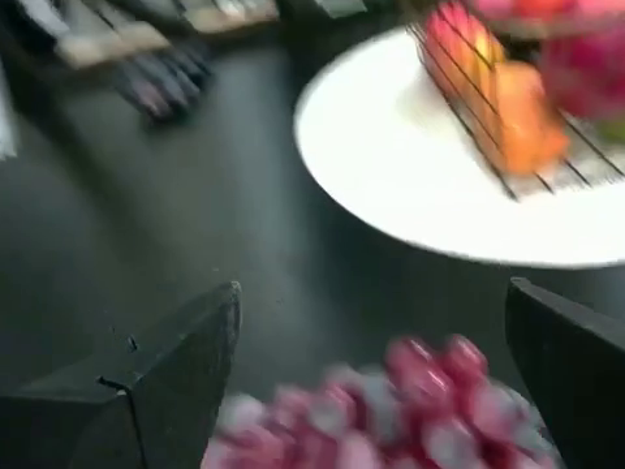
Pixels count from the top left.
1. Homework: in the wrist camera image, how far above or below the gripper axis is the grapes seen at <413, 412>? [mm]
It's 57 millimeters down.
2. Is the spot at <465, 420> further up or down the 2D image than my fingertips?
The spot at <465, 420> is further down in the 2D image.
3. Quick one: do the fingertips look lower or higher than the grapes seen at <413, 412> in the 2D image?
The fingertips are higher in the 2D image.
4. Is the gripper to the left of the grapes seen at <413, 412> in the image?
yes
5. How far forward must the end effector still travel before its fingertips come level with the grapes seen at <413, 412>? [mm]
22 millimeters in the pointing direction.
